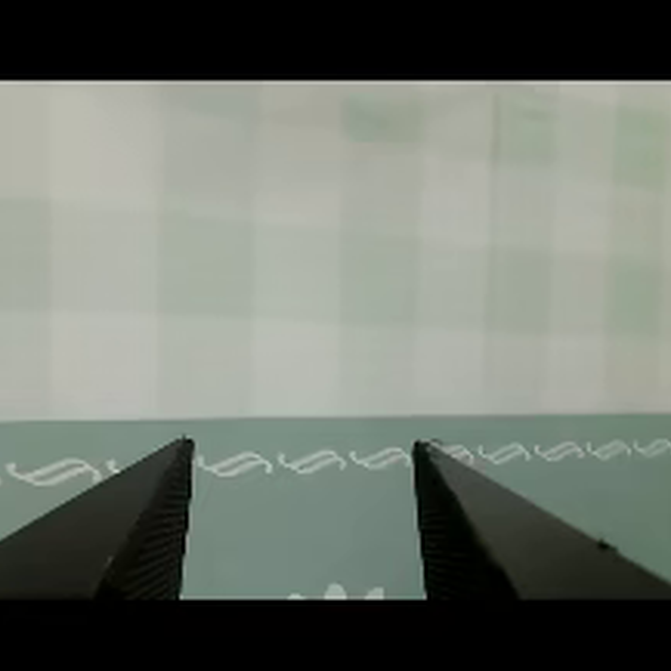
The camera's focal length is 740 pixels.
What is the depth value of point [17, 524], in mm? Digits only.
260

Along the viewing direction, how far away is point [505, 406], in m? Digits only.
0.362

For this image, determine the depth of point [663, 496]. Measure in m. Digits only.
0.413

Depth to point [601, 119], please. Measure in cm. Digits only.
38.7

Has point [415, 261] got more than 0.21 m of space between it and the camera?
Yes.

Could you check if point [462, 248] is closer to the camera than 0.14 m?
No.

